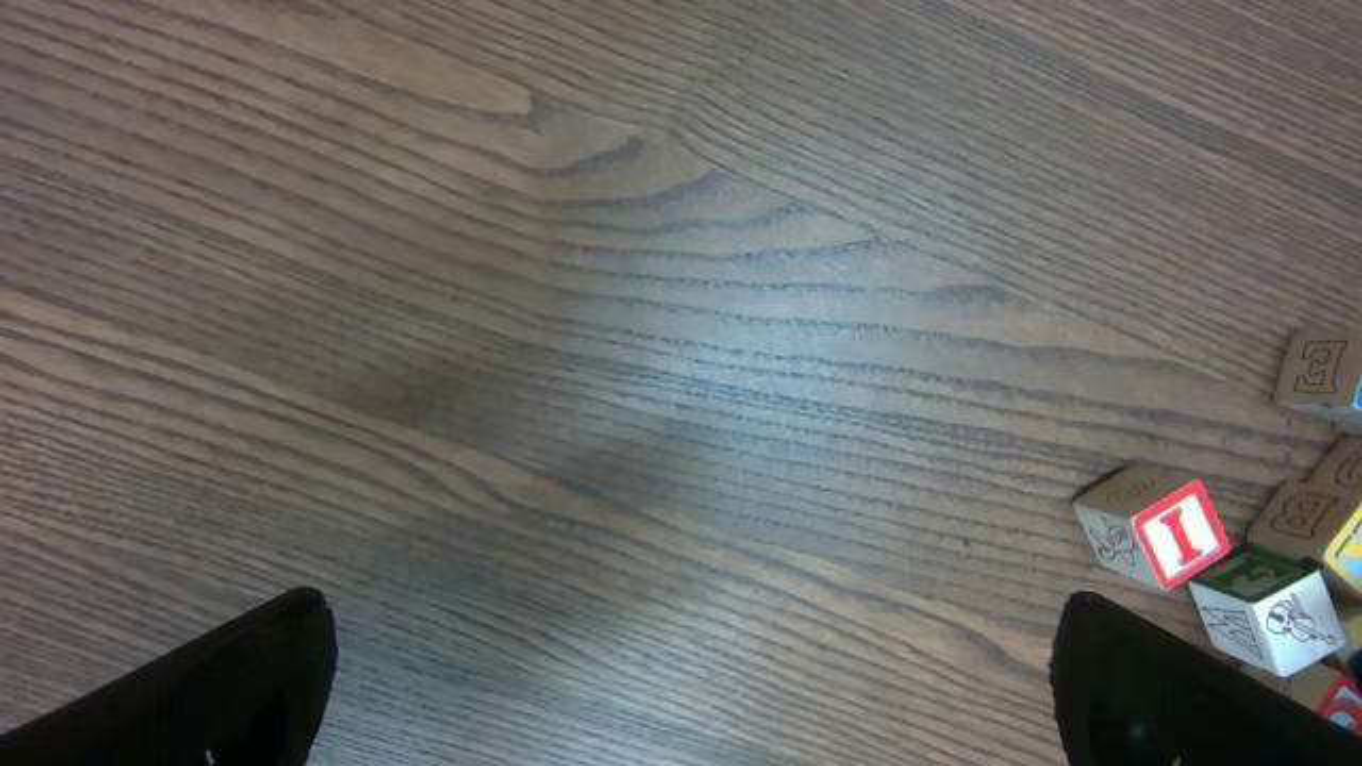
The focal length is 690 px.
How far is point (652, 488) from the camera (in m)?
0.245
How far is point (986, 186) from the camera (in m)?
0.258
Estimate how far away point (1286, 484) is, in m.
0.275
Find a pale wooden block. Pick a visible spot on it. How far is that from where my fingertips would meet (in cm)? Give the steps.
Where the fingertips would meet: at (676, 629), depth ~ 9.5 cm
Pale wooden block: at (1145, 511), depth ~ 23.5 cm
Ahead = object depth - fingertip depth = 23.5 - 9.5 = 14.0 cm
Right of the fingertips ~ 16.0 cm
Down from the fingertips ~ 1.0 cm
Distance = sqrt(ahead**2 + right**2 + down**2) = sqrt(14.0**2 + 16.0**2 + 1.0**2) = 21.3 cm
